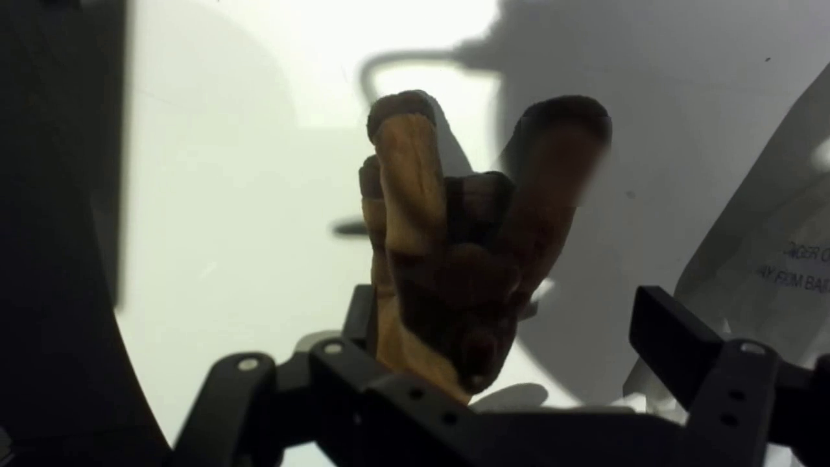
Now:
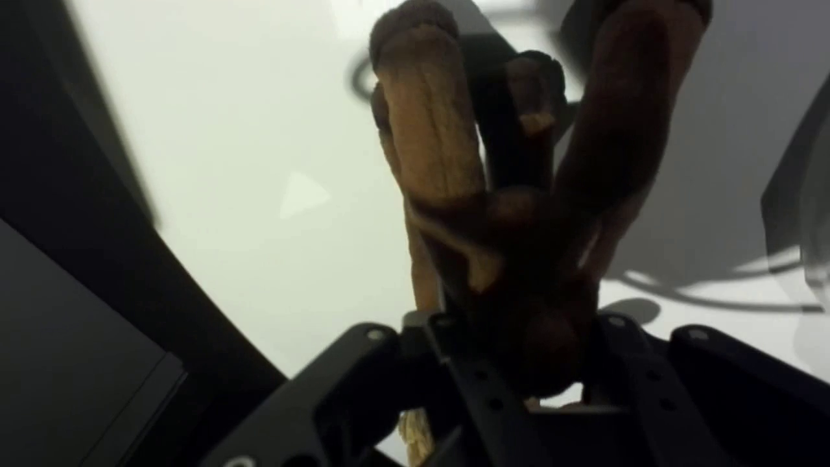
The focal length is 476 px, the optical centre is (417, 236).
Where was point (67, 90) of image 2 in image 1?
[87, 179]
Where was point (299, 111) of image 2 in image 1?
[296, 245]
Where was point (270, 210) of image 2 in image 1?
[239, 315]
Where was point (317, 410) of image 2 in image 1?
on the gripper
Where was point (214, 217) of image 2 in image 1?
[182, 311]
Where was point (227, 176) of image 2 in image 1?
[210, 280]
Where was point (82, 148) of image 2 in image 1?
[76, 227]
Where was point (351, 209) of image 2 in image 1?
[314, 329]
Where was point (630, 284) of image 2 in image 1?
hidden
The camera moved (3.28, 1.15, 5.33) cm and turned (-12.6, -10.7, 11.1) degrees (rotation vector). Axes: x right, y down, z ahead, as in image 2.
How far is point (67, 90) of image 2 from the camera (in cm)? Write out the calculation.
Same point in image 1: (87, 179)
Lens distortion: small
Without the rotation = (87, 179) rotated by (12.6, 10.7, -11.1) degrees = (182, 134)
Disparity in x = 182 − 67 = 115 px
Pixels from centre = 182 − 417 = -235 px
Depth = (focal length × move right − pixels from centre × move ahead) ÷ disparity = (476 × 3.28 − (-235) × 5.33) ÷ 115 = (1561.28 − (-1252.55)) ÷ 115 = 2813.83 ÷ 115 = 24.5 cm
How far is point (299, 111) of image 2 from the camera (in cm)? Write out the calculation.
Same point in image 1: (296, 245)
Lens distortion: small
Without the rotation = (296, 245) rotated by (12.6, 10.7, -11.1) degrees = (380, 155)
Disparity in x = 380 − 299 = 81 px
Pixels from centre = 380 − 417 = -37 px
Depth = (focal length × move right − pixels from centre × move ahead) ÷ disparity = (476 × 3.28 − (-37) × 5.33) ÷ 81 = (1561.28 − (-197.21)) ÷ 81 = 1758.49 ÷ 81 = 21.7 cm
